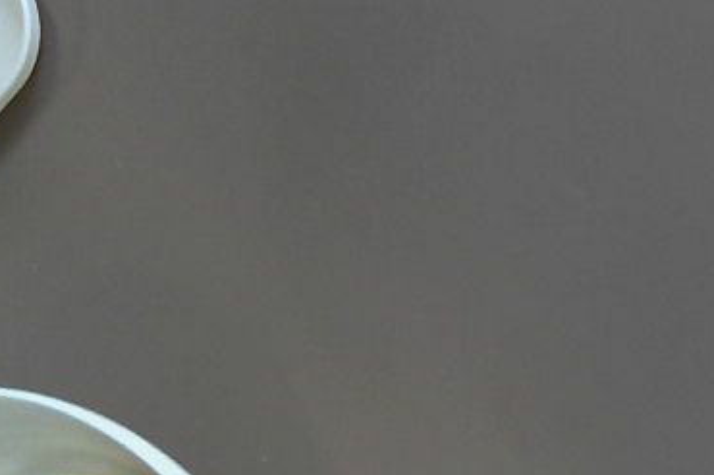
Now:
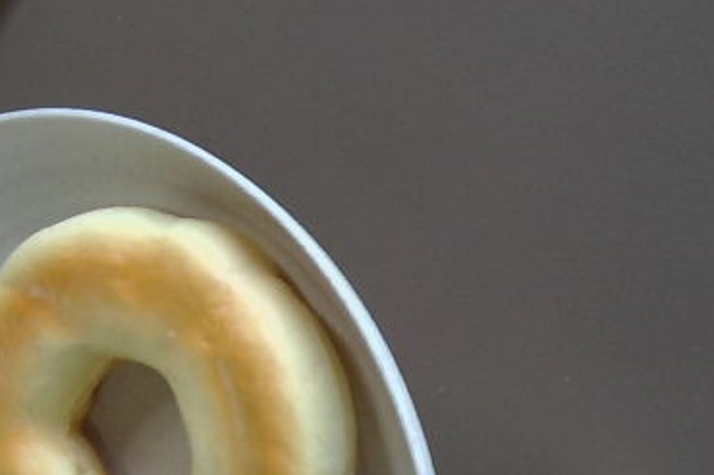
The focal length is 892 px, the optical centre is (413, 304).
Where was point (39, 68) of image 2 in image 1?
[44, 197]
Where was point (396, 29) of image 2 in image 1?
[371, 222]
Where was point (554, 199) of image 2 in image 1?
[501, 399]
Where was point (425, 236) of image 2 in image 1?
[384, 412]
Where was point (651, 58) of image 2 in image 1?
[596, 290]
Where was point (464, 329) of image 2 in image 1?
out of view
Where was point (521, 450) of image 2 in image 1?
out of view
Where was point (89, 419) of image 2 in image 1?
out of view
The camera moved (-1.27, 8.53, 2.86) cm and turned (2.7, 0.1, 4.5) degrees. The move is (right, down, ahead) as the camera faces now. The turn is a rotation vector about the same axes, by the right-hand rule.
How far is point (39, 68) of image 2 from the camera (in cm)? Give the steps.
Same point in image 1: (44, 197)
Lens distortion: small
With the camera's turn undone = (44, 197) rotated by (-2.7, -0.1, -4.5) degrees = (38, 269)
Disparity in y = 269 - 68 = 201 px
Pixels from centre = 269 - 304 = -35 px
Depth = (focal length · move down - pixels from centre · move ahead) / disparity = (892 · 8.53 - (-35) · 2.86) / 201 = (7608.76 - (-100.1)) / 201 = 7708.86 / 201 = 38.4 cm
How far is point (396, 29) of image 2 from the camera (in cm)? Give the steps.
Same point in image 1: (371, 222)
Lens distortion: small
With the camera's turn undone = (371, 222) rotated by (-2.7, -0.1, -4.5) degrees = (365, 268)
Disparity in y = 268 - 29 = 239 px
Pixels from centre = 268 - 304 = -36 px
Depth = (focal length · move down - pixels from centre · move ahead) / disparity = (892 · 8.53 - (-36) · 2.86) / 239 = (7608.76 - (-102.96)) / 239 = 7711.72 / 239 = 32.3 cm
